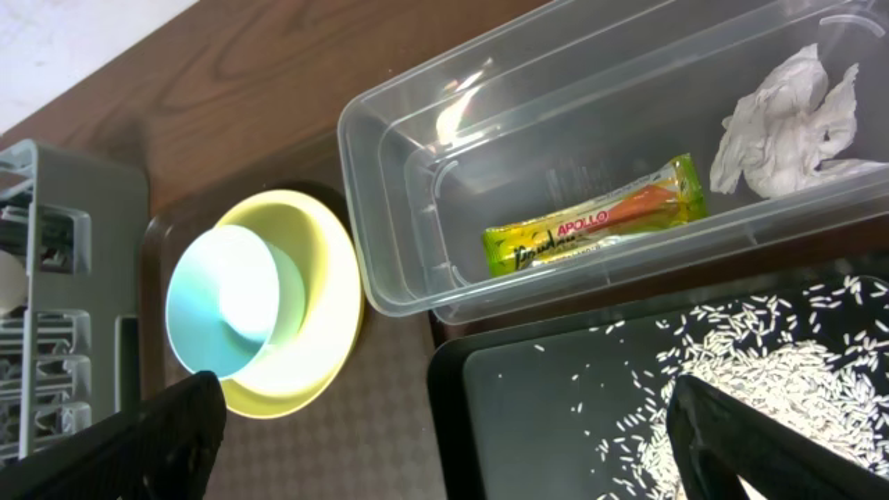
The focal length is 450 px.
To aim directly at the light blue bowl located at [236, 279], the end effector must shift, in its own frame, down.
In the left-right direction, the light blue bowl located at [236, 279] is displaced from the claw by 18.1 centimetres left.
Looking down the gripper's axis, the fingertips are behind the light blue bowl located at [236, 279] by 27.4 centimetres.
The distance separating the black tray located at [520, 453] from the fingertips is 22.7 centimetres.
